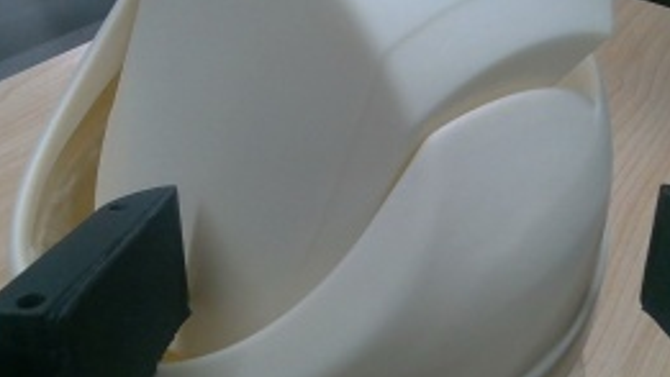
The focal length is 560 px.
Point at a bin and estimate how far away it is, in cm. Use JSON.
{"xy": [352, 167], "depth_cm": 8.3}
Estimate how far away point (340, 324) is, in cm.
7.4
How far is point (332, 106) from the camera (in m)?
0.08
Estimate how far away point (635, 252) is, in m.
0.28
